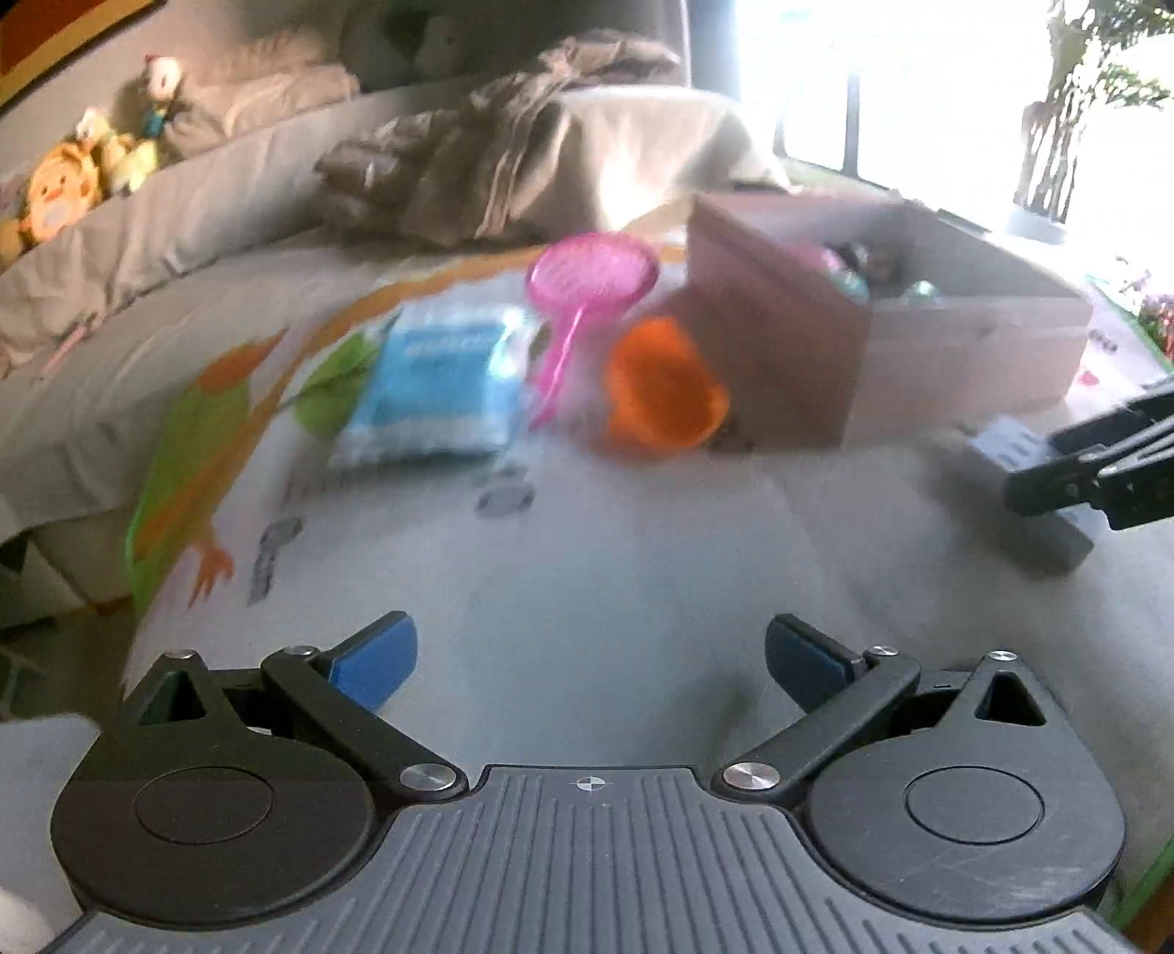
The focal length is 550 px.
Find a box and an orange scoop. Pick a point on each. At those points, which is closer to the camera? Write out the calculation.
Box: pixel (882, 369), depth: about 20.0 cm
Orange scoop: pixel (670, 402), depth: about 22.8 cm
Depths: 20.0 < 22.8
Closer: box
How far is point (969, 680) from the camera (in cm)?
7.3
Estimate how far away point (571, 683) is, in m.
0.155
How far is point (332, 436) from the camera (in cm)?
26.1
